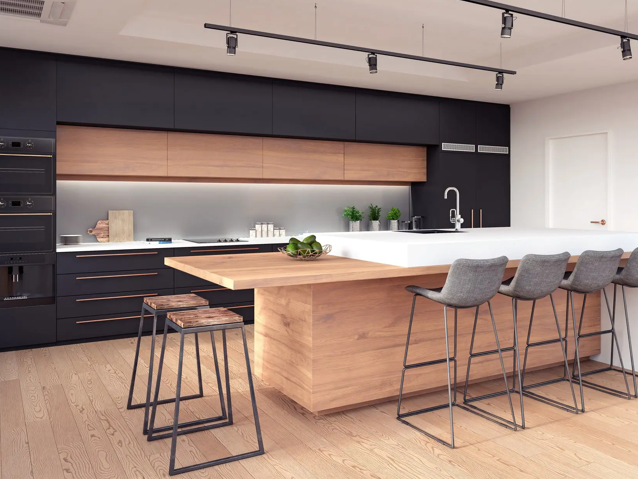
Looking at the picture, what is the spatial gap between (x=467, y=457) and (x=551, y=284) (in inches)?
45.1

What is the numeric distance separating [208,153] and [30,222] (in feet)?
5.70

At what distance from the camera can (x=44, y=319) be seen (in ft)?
16.8

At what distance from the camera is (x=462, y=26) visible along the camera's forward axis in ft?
16.6

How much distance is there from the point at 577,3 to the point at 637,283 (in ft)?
7.12

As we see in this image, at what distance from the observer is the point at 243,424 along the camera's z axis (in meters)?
3.33

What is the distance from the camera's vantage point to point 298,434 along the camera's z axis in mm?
3181

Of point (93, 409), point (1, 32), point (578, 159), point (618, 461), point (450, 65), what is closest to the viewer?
point (618, 461)

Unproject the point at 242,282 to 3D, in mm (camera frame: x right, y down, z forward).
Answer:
(-348, 193, 2727)

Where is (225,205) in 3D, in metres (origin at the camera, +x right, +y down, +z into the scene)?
(-1.01, -0.37, 6.54)

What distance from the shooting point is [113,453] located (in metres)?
2.96

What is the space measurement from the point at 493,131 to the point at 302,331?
513cm

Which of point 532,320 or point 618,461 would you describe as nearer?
point 618,461

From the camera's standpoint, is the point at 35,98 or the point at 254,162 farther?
the point at 254,162

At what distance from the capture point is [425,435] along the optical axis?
314 centimetres

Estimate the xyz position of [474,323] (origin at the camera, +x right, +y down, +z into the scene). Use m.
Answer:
(0.99, 0.53, 3.76)

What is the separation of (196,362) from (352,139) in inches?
127

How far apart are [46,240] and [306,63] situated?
274 centimetres

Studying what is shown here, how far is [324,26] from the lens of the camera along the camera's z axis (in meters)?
5.01

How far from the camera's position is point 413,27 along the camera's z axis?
199 inches

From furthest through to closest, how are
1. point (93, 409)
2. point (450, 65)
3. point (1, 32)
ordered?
point (450, 65) → point (1, 32) → point (93, 409)

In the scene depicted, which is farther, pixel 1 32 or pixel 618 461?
pixel 1 32

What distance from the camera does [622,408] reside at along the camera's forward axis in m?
3.53
